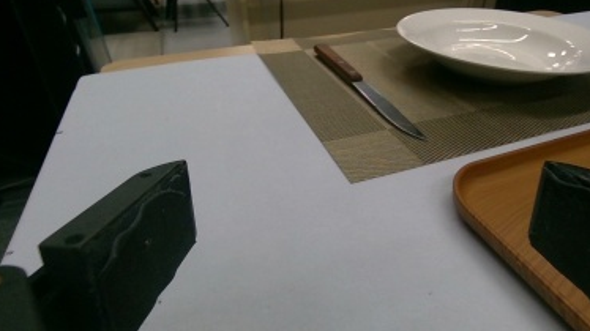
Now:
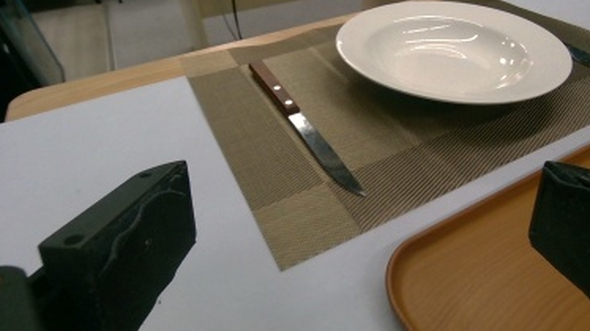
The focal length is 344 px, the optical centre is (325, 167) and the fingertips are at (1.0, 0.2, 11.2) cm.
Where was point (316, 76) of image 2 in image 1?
[374, 60]
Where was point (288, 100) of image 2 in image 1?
[352, 71]
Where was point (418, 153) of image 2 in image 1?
[474, 116]
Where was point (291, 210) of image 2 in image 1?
[357, 144]
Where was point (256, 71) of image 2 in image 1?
[321, 51]
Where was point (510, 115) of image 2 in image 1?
[561, 97]
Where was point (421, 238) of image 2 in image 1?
[485, 164]
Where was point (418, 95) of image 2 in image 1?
[475, 63]
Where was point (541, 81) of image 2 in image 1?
out of view
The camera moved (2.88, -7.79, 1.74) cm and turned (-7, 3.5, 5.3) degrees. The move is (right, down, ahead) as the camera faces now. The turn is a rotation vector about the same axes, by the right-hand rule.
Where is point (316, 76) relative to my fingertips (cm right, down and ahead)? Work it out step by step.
Match in image 1: (374, 60)
Lens distortion: small
With the camera's turn undone = (374, 60) rotated by (7, -3.5, -5.3) degrees = (342, 9)
Disparity in y = 9 − 76 = -67 px
Pixels from centre = 9 − 167 = -158 px
Depth = (focal length × move down − pixels from centre × move ahead) ÷ disparity = (344 × (-7.79) − (-158) × 1.74) ÷ (-67) = (-2679.76 − (-274.92)) ÷ (-67) = -2404.84 ÷ (-67) = 35.9 cm
Right of the camera = (x − centre x) × depth ÷ focal length = (316 − 325) × 35.9 ÷ 344 = -0.9 cm
Down from the camera = (y − centre y) × depth ÷ focal length = (76 − 167) × 35.9 ÷ 344 = -9.5 cm
From the fingertips = (right, down, depth) − fingertips = (-0.9, -9.5, 35.9) − (1.0, 0.2, 11.2) = (-1.9, -9.7, 24.7) cm
Is that point where the fingertips would close? no
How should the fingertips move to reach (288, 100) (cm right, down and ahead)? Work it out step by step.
Match in image 1: (352, 71)
Lens distortion: small
With the camera's turn undone = (352, 71) rotated by (7, -3.5, -5.3) degrees = (320, 23)
Disparity in y = 23 − 100 = -77 px
Pixels from centre = 23 − 167 = -144 px
Depth = (focal length × move down − pixels from centre × move ahead) ÷ disparity = (344 × (-7.79) − (-144) × 1.74) ÷ (-77) = (-2679.76 − (-250.56)) ÷ (-77) = -2429.2 ÷ (-77) = 31.5 cm
Right of the camera = (x − centre x) × depth ÷ focal length = (288 − 325) × 31.5 ÷ 344 = -3.4 cm
Down from the camera = (y − centre y) × depth ÷ focal length = (100 − 167) × 31.5 ÷ 344 = -6.1 cm
From the fingertips = (right, down, depth) − fingertips = (-3.4, -6.1, 31.5) − (1.0, 0.2, 11.2) = (-4.4, -6.3, 20.3) cm
Is that point where the fingertips would close? no
